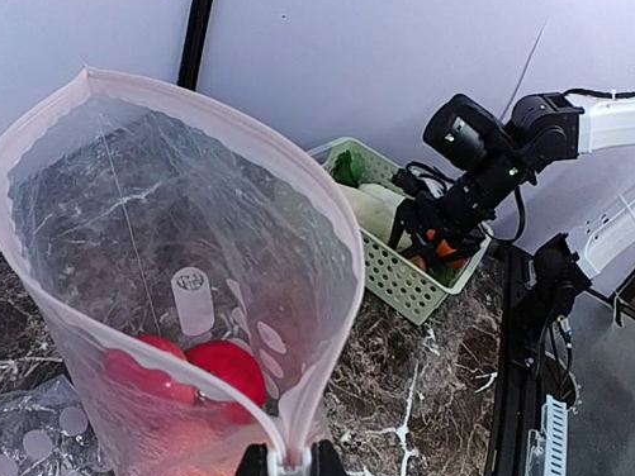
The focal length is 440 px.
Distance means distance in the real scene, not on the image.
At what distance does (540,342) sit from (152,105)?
2.043ft

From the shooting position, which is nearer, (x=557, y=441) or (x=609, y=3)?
(x=557, y=441)

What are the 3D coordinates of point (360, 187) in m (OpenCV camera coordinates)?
(0.070, -0.081, 0.703)

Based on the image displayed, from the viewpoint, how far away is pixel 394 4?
0.654m

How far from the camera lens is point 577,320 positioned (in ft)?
2.241

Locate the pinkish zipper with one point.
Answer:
[203, 117]

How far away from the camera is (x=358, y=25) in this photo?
696 mm

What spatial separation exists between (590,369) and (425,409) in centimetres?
34.9

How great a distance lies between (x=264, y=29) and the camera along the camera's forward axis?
756 mm

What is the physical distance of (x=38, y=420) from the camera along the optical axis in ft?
1.011

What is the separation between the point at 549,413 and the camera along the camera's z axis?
50.5 cm

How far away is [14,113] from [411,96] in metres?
0.637

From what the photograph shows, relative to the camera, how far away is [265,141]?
0.151 metres

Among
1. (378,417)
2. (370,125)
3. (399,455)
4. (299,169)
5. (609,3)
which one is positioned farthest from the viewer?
(370,125)

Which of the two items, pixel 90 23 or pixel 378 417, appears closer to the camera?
pixel 378 417

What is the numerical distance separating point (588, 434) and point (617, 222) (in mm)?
296

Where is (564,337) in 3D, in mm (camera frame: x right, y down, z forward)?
(397, 158, 609)

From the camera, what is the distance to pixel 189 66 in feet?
2.706
